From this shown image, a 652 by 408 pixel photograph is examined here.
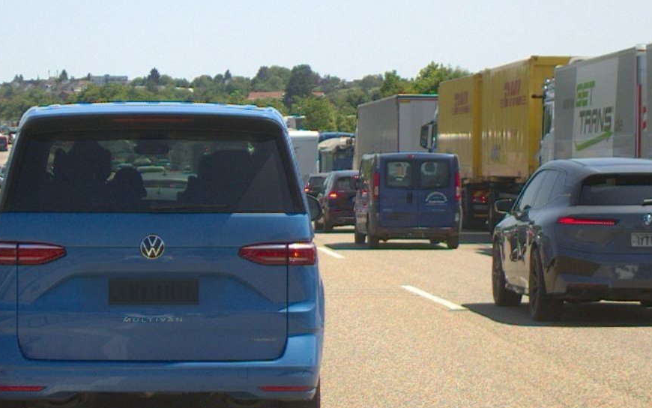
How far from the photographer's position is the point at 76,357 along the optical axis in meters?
13.3

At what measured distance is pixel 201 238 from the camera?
13376 mm

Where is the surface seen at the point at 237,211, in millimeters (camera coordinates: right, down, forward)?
(-462, 41, 13341)

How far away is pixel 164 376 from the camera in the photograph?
13.3m

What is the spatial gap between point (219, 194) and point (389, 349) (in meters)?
8.88

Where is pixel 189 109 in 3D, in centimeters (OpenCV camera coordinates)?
(-73, -51, 1381)

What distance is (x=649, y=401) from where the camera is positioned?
56.7 feet

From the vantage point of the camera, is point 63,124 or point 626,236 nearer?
point 63,124

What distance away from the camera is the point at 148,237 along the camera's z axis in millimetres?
13353

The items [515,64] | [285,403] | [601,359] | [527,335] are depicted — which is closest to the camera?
[285,403]

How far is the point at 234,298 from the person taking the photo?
529 inches

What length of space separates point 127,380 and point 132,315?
1.11 feet

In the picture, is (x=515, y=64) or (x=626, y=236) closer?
(x=626, y=236)

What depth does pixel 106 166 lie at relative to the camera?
48.7 feet

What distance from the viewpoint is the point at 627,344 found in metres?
23.2

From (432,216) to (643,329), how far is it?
85.9ft

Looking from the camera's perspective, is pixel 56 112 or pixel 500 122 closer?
pixel 56 112

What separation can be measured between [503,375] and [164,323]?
21.3ft

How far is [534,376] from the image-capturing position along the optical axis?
64.0 feet

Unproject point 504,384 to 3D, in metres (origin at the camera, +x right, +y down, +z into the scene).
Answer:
(1.29, 1.30, 18.69)

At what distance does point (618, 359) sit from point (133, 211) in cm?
861

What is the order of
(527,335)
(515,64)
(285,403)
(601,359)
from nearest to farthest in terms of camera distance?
1. (285,403)
2. (601,359)
3. (527,335)
4. (515,64)

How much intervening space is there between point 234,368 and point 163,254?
702mm
